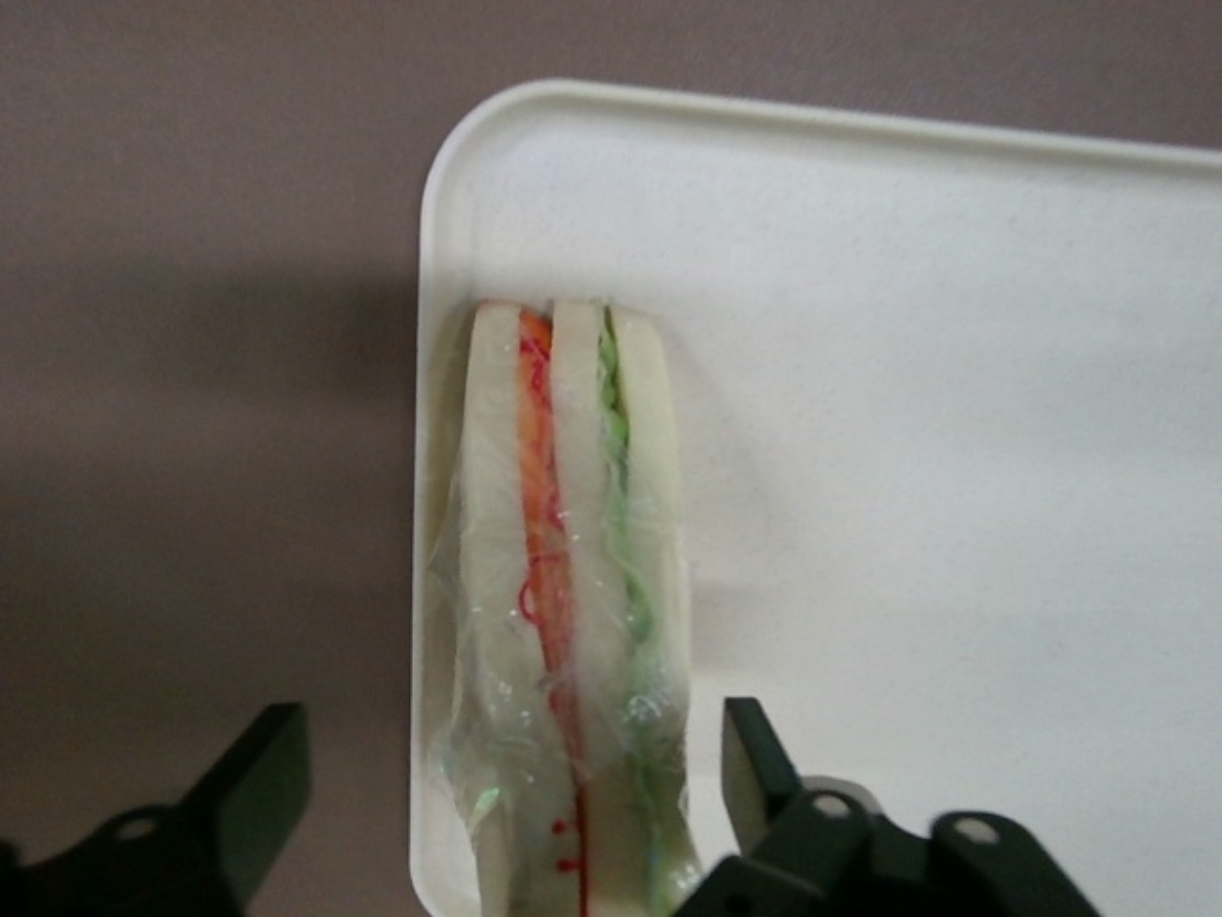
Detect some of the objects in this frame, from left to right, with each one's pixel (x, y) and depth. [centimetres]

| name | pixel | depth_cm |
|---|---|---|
| wrapped sandwich | [566, 763] | 14.8 |
| white tray | [949, 398] | 20.6 |

